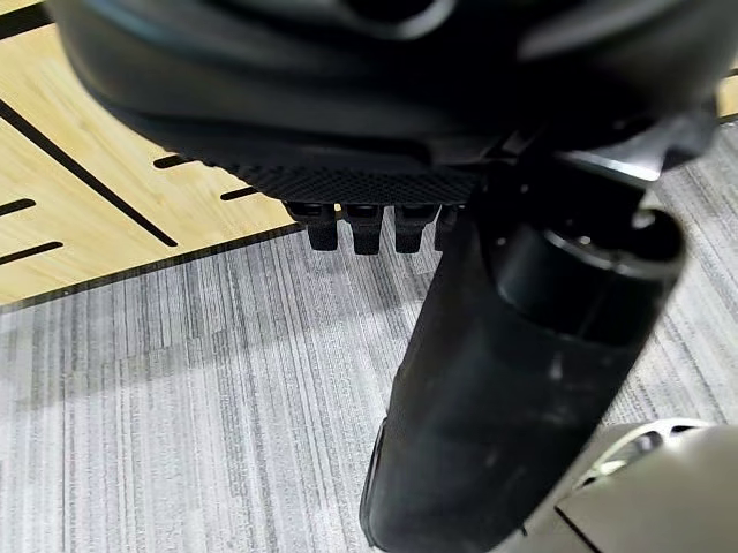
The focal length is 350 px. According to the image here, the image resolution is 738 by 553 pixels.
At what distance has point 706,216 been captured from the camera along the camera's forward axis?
2.282 feet

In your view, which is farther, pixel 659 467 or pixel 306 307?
pixel 306 307

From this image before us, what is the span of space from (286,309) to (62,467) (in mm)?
479

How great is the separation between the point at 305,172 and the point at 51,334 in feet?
3.049

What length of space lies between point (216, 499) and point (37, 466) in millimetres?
352

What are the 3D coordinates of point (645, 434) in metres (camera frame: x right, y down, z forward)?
(0.080, 0.045, 0.109)

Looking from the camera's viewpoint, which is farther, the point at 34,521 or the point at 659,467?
the point at 34,521

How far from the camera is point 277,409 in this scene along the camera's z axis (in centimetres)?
63.1

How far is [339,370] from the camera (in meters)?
0.647

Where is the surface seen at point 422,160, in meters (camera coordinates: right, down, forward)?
(0.006, -0.021, 0.057)

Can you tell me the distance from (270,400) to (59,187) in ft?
1.427

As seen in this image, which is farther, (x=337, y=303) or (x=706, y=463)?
(x=337, y=303)

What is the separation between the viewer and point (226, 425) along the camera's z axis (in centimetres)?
62.7

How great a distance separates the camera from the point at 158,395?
655mm

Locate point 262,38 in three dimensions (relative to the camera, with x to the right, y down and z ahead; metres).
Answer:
(-0.015, -0.029, 0.041)

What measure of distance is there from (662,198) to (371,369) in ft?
2.223

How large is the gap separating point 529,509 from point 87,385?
85.8cm

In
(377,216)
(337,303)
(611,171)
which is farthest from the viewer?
(337,303)

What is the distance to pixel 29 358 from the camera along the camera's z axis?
695 mm

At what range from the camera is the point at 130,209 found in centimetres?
51.9

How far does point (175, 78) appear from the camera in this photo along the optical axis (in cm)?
4.7

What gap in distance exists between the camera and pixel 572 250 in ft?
0.165

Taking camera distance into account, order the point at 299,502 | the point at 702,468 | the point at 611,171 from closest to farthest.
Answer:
the point at 611,171, the point at 702,468, the point at 299,502
